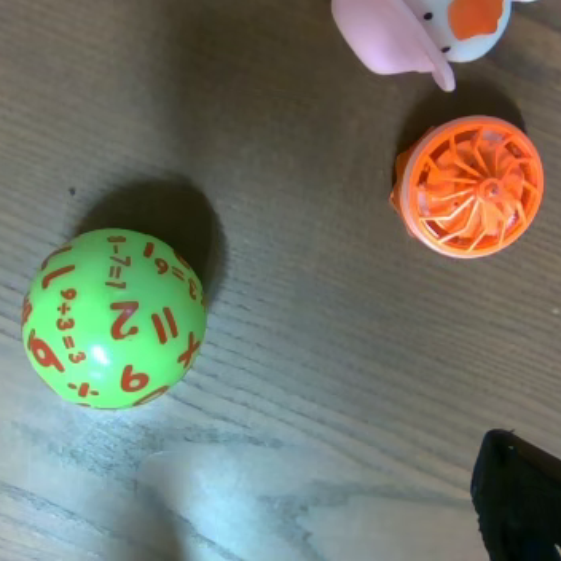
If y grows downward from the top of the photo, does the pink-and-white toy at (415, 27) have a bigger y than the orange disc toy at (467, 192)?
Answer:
No
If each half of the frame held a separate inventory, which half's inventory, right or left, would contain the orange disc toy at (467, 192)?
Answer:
Right
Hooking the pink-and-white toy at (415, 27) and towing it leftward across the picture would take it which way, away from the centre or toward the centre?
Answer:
Toward the centre
